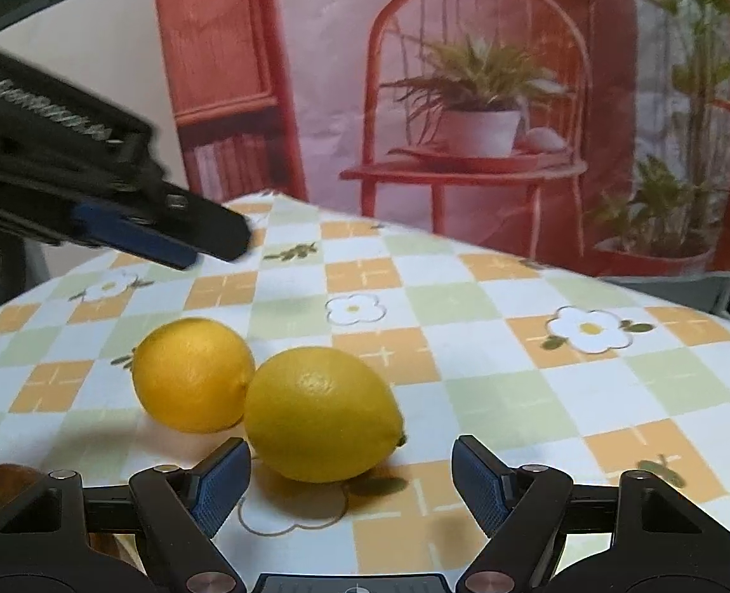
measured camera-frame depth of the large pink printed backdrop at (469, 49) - 0.705m.
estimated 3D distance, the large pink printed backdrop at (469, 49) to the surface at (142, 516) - 0.809m.
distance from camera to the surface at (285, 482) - 0.190m.
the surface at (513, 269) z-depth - 0.358m.
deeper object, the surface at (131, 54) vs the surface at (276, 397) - The surface at (131, 54).
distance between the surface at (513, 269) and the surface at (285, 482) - 0.247m.
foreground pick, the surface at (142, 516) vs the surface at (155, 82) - The surface at (142, 516).
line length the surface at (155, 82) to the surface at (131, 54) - 0.099m.
